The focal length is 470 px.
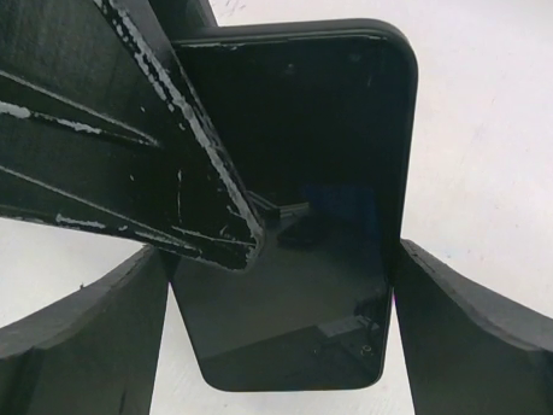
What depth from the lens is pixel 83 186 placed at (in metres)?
0.10

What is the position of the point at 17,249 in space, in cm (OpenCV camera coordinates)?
(-23.1, 3.7, 42.3)

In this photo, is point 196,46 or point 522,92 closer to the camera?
point 196,46

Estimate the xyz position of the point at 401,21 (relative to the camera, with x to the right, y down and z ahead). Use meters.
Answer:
(0.147, -0.219, 0.543)

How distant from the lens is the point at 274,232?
5.24 inches

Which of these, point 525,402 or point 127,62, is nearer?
point 525,402

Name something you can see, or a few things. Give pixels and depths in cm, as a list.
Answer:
- phone (309, 203): 12.6 cm

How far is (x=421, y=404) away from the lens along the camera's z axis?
11.9 centimetres

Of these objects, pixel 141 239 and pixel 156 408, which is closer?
pixel 141 239

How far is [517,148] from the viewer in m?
0.46

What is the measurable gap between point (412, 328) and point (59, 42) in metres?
0.11

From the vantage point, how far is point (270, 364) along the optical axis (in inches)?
6.70

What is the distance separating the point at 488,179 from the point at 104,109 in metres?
0.42

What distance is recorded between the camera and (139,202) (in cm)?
10.6

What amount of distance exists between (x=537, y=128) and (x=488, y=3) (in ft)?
0.62

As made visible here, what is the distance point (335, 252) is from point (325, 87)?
5.0 centimetres

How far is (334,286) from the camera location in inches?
5.67

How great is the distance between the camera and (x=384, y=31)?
101 mm
